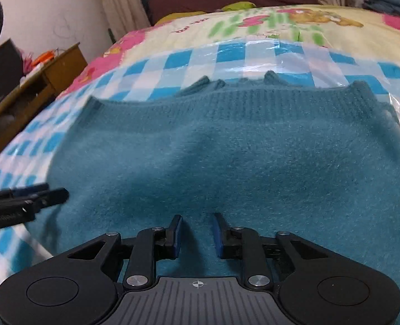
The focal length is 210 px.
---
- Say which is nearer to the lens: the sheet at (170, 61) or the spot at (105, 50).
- Going with the sheet at (170, 61).
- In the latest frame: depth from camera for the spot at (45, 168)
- I'd estimate 0.291 m.
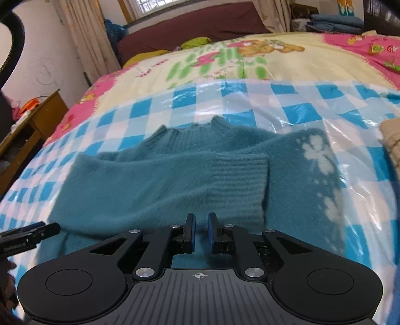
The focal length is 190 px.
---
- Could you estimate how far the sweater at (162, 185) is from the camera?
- About 0.212 m.
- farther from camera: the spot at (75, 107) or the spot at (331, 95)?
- It's the spot at (75, 107).
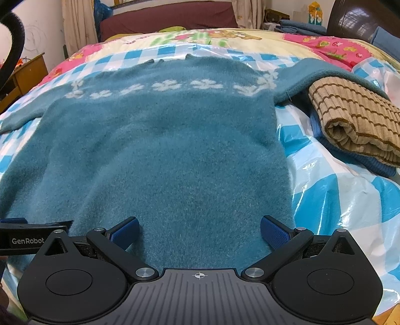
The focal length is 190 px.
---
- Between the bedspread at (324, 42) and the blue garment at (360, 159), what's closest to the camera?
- The blue garment is nearer the lens.
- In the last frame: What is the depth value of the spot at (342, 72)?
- I'd say 0.195 m.
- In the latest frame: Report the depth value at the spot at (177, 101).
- It's 0.264 m away.
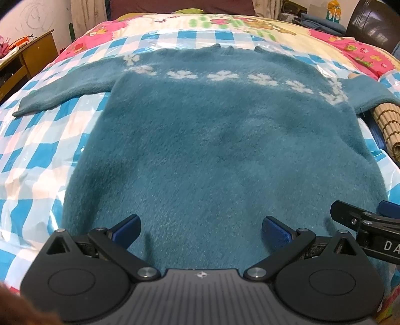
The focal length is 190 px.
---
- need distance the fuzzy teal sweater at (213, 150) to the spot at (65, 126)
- About 0.243 m.
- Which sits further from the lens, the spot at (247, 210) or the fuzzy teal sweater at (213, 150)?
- The fuzzy teal sweater at (213, 150) is farther.
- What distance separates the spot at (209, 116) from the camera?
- I'd say 0.232 m.
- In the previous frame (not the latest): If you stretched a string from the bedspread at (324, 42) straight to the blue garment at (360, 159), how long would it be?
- About 0.816 m apart.
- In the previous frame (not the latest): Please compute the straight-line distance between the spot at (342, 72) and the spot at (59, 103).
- About 0.509 m.
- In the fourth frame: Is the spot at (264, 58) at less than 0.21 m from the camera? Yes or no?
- no
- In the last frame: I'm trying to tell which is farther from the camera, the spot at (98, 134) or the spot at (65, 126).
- The spot at (65, 126) is further away.
